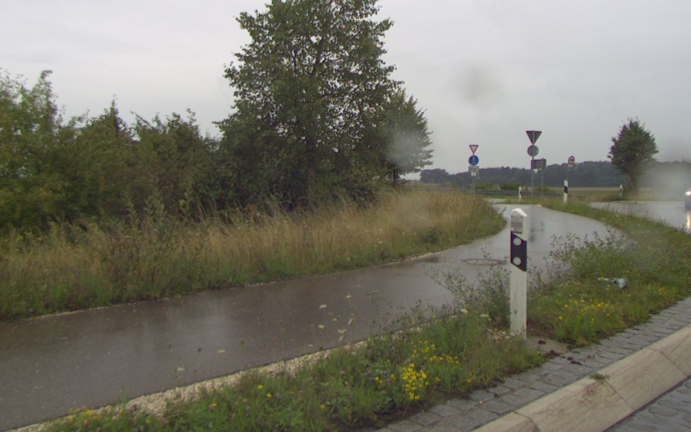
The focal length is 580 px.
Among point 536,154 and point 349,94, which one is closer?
point 349,94

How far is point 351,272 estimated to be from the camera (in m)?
8.12

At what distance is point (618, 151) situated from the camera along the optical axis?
47316mm

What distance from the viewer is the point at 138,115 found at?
17.3 metres

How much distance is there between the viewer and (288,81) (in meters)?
11.8

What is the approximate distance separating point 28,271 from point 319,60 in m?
9.06

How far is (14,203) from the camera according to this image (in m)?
9.52

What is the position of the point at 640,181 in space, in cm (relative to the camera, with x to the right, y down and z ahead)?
(2276, -264, 4691)

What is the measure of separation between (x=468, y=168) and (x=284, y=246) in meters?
29.5

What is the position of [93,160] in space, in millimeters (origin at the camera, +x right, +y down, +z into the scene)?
(-5175, -1083, 11493)

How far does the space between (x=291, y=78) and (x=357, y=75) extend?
230 cm

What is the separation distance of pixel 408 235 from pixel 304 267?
3341 mm

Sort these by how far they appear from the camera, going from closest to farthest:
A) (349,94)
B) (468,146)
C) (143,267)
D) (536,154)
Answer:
(143,267) < (349,94) < (536,154) < (468,146)

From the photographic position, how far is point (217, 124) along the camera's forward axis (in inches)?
548

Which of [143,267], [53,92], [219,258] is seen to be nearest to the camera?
[143,267]

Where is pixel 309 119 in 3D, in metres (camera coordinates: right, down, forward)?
(-0.81, -2.01, 12.56)

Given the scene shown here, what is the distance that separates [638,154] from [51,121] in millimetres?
44916

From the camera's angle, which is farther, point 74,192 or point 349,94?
point 349,94

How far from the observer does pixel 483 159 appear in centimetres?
3586

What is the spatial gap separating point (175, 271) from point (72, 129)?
5.17m

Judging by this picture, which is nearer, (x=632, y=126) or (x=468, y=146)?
(x=468, y=146)

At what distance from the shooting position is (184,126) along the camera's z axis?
623 inches

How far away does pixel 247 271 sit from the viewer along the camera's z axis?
7.30 meters
